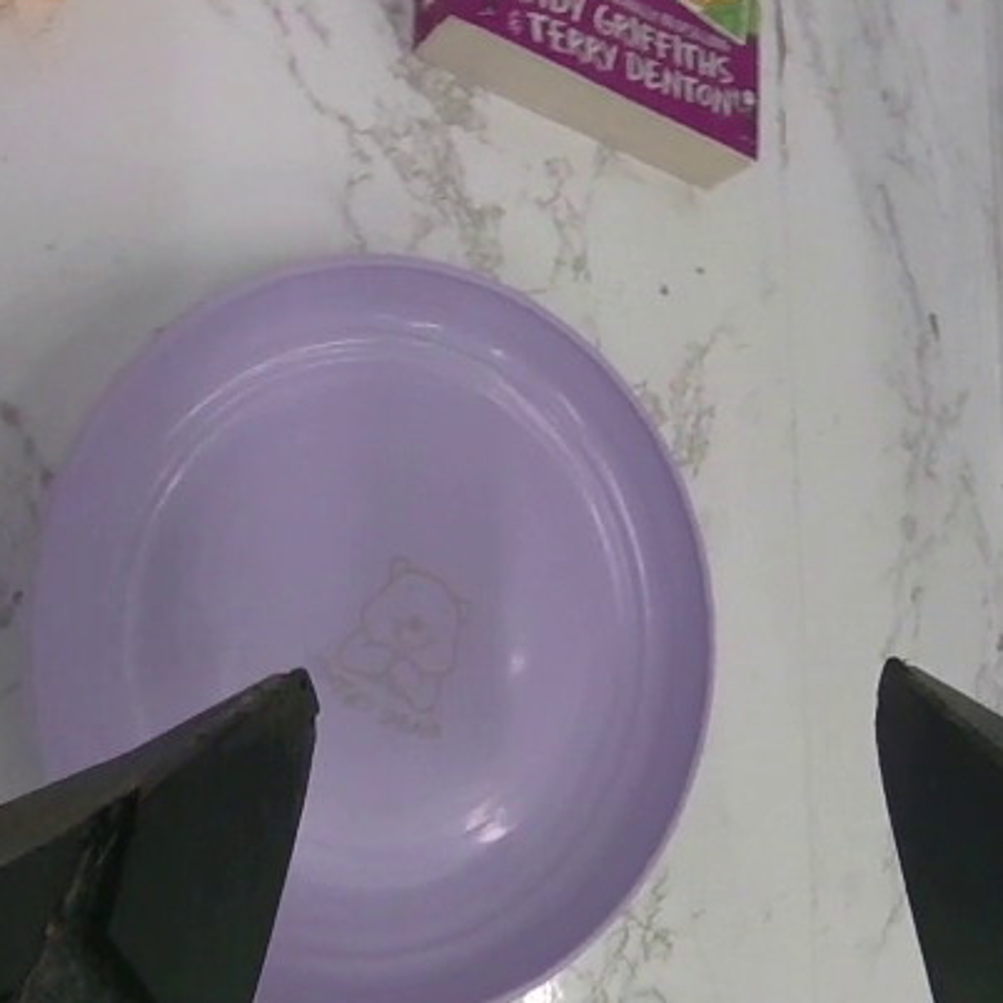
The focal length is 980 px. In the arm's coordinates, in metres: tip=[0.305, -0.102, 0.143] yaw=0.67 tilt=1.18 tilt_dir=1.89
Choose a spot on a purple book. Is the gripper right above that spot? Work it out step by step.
Purple book: at (632, 53)
Spot straight below the gripper: (268, 710)
Gap right in the image ~ 0.098 m
Gap up in the image ~ 0.216 m
Image right, in the arm's axes = (cos(yaw), sin(yaw)) = (cos(0.67), sin(0.67)) = (0.784, 0.621)
Image up, in the arm's axes = (-sin(yaw), cos(yaw)) = (-0.621, 0.784)
Move = gap right * image right + gap up * image up = 0.098 * (0.784, 0.621) + 0.216 * (-0.621, 0.784) = (-0.057, 0.230) m
New position = tip + move = (0.305, -0.102) + (-0.057, 0.230) = (0.248, 0.128) m
Length of the move = sqrt((-0.057)**2 + 0.230**2) = 0.237 m
Lined up (within 0.02 m)? 0.237 >= 0.02, so no
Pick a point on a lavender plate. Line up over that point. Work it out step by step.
Lavender plate: at (373, 477)
Spot straight below the gripper: (268, 710)
Gap right in the image ~ 0.025 m
Gap up in the image ~ 0.064 m
Image right, in the arm's axes = (cos(yaw), sin(yaw)) = (cos(0.67), sin(0.67)) = (0.784, 0.621)
Image up, in the arm's axes = (-sin(yaw), cos(yaw)) = (-0.621, 0.784)
Move = gap right * image right + gap up * image up = 0.025 * (0.784, 0.621) + 0.064 * (-0.621, 0.784) = (-0.020, 0.066) m
New position = tip + move = (0.305, -0.102) + (-0.020, 0.066) = (0.285, -0.036) m
Length of the move = sqrt((-0.020)**2 + 0.066**2) = 0.069 m
Lined up before the move (within 0.02 m)? 0.069 >= 0.02, so no
